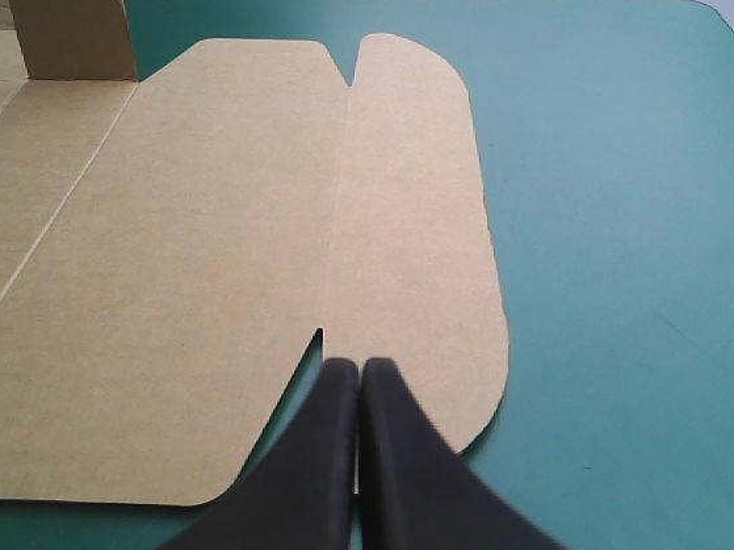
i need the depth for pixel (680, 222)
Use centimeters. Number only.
42.8
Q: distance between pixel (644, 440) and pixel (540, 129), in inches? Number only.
10.5
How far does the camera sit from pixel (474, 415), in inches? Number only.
12.5
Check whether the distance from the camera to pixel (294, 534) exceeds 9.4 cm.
No.
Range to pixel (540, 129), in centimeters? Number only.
50.2
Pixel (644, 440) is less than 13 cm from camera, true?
No.
